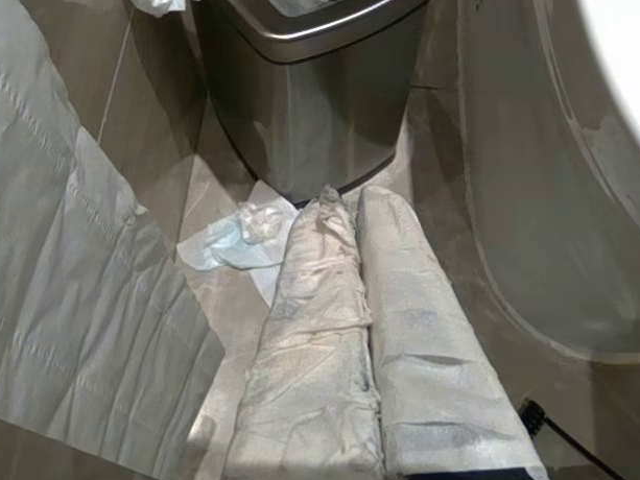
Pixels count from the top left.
how much farther the spot at pixel x=573, y=202 is than the spot at pixel x=14, y=63 (inches) = 15.4
the spot at pixel x=79, y=152 depth estimate (inches) = 9.1
3D dist the spot at pixel x=550, y=176 to the spot at pixel x=14, y=63 (inches) = 19.8
lens-to-spot at pixel x=354, y=166 distance (inches) = 30.3
distance from the spot at pixel x=573, y=202 to the spot at pixel x=79, y=152 (inches) = 17.6
